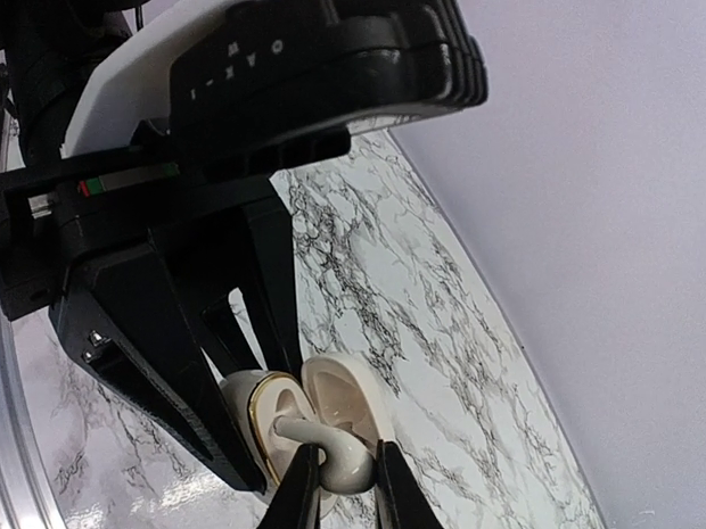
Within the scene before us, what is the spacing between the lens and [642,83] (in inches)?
18.29

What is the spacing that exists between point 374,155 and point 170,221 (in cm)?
67.6

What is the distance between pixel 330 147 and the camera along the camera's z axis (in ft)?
0.25

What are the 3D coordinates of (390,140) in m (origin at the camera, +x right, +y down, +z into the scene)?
(0.079, -0.261, 0.797)

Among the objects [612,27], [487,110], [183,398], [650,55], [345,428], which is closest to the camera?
[183,398]

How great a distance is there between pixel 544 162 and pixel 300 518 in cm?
69.6

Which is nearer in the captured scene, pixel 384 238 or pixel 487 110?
pixel 384 238

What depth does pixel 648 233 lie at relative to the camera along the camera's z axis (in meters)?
0.50

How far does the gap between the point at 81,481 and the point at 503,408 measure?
0.56m

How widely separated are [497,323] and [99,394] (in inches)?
24.06

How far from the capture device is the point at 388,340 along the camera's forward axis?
1.640 ft

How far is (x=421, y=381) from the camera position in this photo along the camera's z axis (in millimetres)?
492

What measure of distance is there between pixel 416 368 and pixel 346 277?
0.497 feet

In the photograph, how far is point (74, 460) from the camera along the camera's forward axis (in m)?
0.23

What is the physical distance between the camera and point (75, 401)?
26.1 cm

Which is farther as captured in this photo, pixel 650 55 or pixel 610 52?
pixel 610 52

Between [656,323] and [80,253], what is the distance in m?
0.71

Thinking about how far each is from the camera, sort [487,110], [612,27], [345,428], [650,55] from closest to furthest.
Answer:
[345,428]
[650,55]
[612,27]
[487,110]

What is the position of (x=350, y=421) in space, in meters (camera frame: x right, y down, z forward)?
(-0.001, 0.047, 0.112)

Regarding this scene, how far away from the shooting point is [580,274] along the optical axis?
1.966ft

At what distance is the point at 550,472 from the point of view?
0.54 meters

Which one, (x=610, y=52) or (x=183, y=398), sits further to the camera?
(x=610, y=52)

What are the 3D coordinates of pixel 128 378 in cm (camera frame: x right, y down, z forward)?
(-7.1, 3.6, 10.7)
